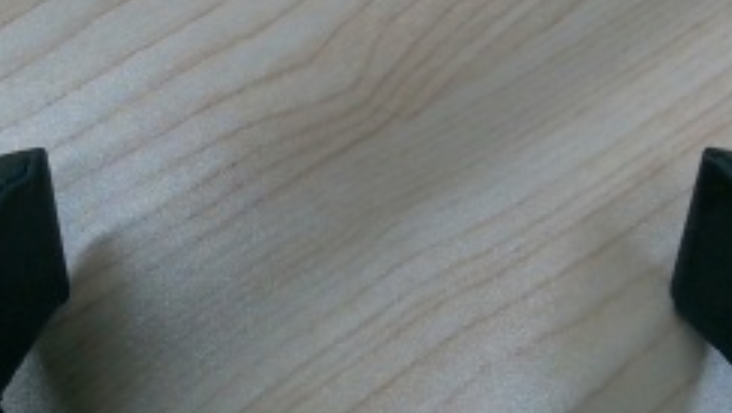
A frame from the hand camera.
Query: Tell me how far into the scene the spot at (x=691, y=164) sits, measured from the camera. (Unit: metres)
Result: 0.129 m.
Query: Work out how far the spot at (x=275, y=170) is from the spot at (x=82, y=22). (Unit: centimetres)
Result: 5.2 cm.
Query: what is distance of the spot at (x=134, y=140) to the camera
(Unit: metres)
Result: 0.122 m.
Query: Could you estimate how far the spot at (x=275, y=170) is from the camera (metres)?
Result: 0.122 m.
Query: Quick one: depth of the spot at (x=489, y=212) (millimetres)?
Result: 122 mm.
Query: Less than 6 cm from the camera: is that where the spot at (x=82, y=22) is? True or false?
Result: False.
